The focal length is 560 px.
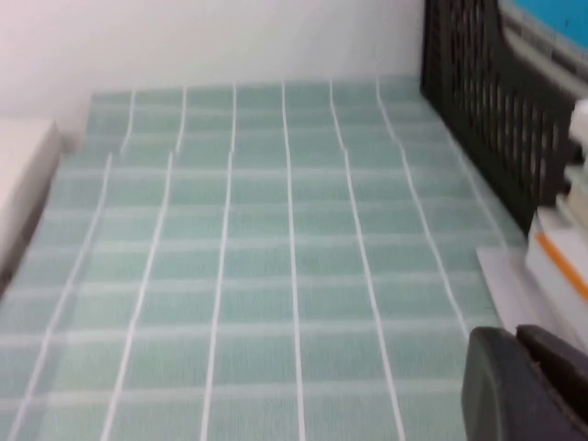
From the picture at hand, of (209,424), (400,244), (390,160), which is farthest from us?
(390,160)

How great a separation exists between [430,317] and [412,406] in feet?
0.207

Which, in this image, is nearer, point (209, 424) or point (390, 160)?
point (209, 424)

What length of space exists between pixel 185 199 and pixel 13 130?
21.2cm

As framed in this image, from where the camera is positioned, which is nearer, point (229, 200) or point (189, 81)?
point (229, 200)

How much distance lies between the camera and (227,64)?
0.563 metres

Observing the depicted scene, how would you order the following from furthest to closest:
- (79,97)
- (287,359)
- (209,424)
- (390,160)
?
(79,97)
(390,160)
(287,359)
(209,424)

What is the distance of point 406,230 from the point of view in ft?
1.311

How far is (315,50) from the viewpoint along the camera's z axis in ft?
1.851

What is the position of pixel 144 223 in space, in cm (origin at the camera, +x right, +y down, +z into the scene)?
(-11.1, -0.3, 41.0)

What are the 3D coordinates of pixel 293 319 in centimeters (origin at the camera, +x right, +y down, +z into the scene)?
(-0.2, 5.6, 33.7)

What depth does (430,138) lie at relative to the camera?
1.645ft

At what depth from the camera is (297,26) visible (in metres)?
0.547

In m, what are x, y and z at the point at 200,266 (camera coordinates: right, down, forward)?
(-0.064, 0.027, 0.374)

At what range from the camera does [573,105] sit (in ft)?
1.042

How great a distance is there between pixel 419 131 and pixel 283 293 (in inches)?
9.32

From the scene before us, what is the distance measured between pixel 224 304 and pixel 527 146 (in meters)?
0.226

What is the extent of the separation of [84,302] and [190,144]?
0.196 m

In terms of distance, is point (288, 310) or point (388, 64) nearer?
point (288, 310)

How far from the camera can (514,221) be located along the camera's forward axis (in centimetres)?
40.4

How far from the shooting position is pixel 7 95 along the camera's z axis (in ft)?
1.832

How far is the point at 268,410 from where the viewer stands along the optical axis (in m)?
0.290

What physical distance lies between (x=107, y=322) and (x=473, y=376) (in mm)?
272
